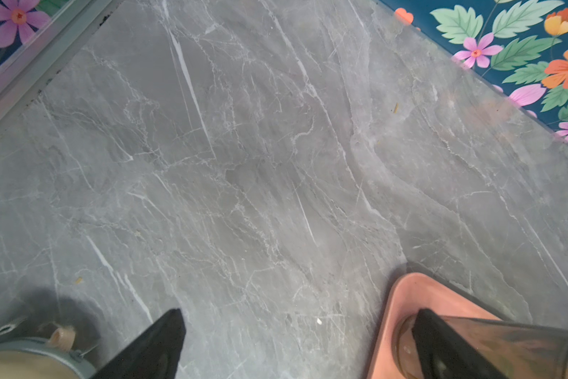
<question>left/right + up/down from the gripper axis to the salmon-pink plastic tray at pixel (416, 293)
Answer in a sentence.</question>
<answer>The gripper should go 4.7 inches right and 5.1 inches down.</answer>
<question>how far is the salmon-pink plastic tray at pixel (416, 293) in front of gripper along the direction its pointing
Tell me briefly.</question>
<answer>4.8 inches ahead.</answer>
